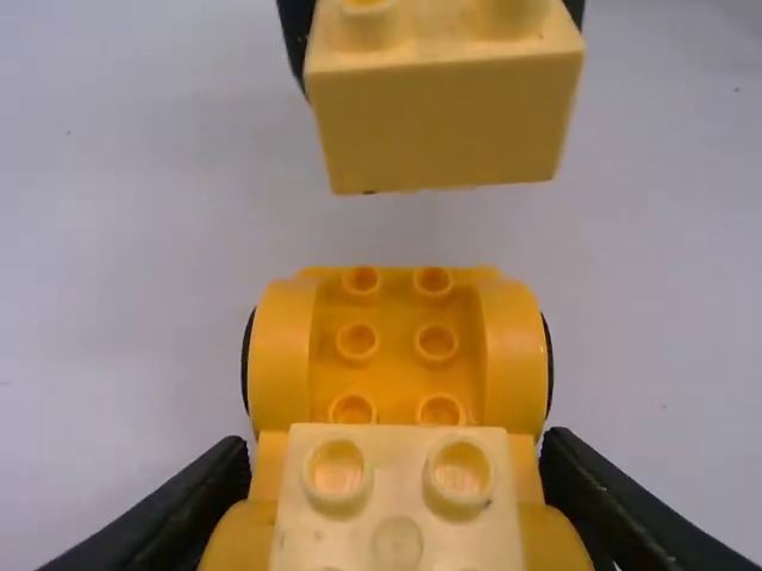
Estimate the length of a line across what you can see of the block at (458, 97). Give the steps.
Real size ≈ 3.2 cm
Opposite edges: (308, 97), (574, 97)
Size in the image = 574 - 308 = 266 px
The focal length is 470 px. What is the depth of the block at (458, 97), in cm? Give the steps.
Depth = focal length · real size / size in the image = 470 · 3.2 / 266 = 5.7 cm
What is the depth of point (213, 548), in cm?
6.3
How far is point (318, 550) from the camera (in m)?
0.059
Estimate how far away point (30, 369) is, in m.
0.117
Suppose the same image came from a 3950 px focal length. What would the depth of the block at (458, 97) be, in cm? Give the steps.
Depth = focal length · real size / size in the image = 3950 · 3.2 / 266 = 47.5 cm
